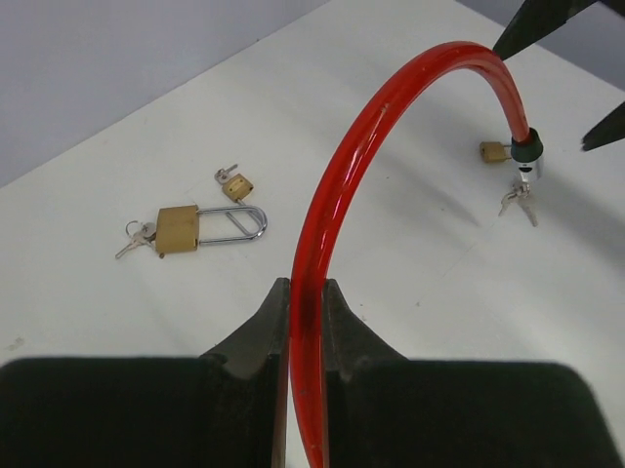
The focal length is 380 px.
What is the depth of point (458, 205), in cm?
46.8
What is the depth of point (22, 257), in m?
0.431
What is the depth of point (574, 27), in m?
0.604
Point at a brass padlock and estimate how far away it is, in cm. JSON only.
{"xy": [179, 221], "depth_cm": 43.7}
